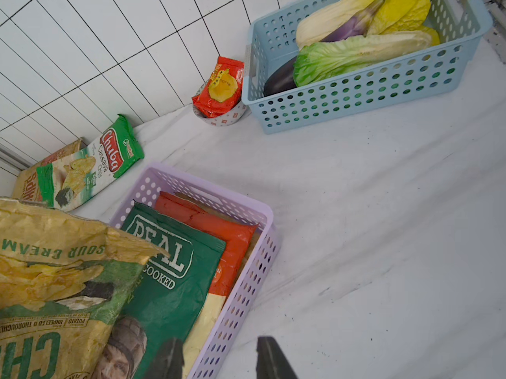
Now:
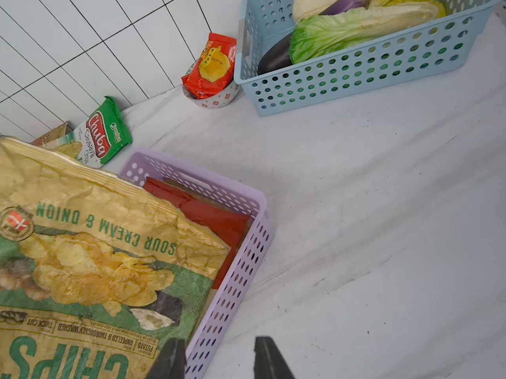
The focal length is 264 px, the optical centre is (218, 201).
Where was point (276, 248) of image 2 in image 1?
[283, 258]
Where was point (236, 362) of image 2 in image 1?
[245, 368]
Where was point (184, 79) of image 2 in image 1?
[194, 99]
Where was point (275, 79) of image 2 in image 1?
[280, 100]
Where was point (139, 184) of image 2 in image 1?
[152, 197]
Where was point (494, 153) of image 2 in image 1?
[488, 170]
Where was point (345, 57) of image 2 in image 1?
[345, 81]
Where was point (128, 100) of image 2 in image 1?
[140, 118]
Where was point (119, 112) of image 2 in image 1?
[131, 129]
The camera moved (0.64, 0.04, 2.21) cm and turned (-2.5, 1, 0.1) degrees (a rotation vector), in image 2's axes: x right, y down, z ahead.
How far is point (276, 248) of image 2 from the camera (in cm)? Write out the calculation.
In image 1: (283, 258)
Lens distortion: small
With the camera's turn undone = (283, 258) rotated by (2.5, -1, -0.1) degrees = (278, 246)
Parallax in x = 278 − 276 = 2 px, too small to triangulate
Estimated depth ≈ 34.5 cm
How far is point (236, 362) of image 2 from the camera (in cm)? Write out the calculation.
In image 1: (245, 368)
Lens distortion: small, but non-square pixels can throw off triangulation
Estimated depth ≈ 30.9 cm
